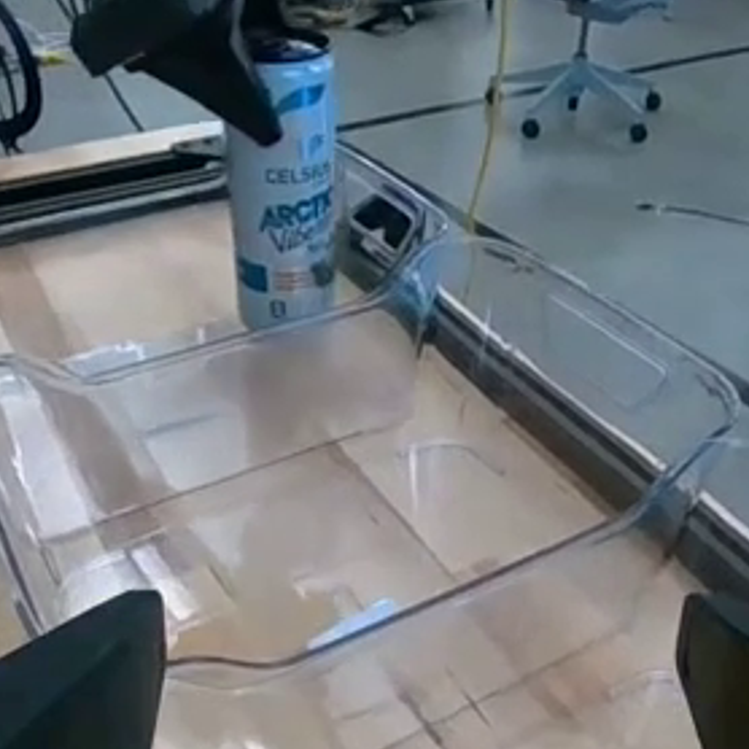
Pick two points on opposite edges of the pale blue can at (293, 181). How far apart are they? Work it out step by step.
True size ≈ 5.4 cm
Opposite edges: (230, 181), (332, 181)
Size in the image = 332 - 230 = 102 px
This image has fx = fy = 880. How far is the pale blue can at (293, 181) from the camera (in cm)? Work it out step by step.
Distance from the camera = focal length * true size / size in the image = 880 * 5.4 / 102 = 46.6 cm
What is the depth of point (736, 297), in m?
2.382
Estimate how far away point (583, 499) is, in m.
0.431
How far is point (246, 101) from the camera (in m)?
0.410
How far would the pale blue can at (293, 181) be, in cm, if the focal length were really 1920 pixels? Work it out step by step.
Distance from the camera = focal length * true size / size in the image = 1920 * 5.4 / 102 = 101.6 cm
